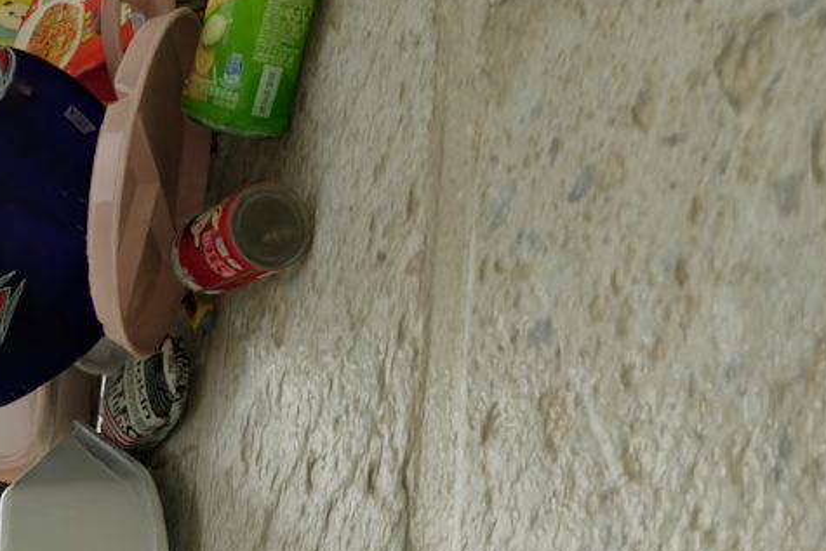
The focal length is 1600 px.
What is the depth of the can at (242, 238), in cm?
100.1
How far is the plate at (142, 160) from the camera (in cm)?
104.5
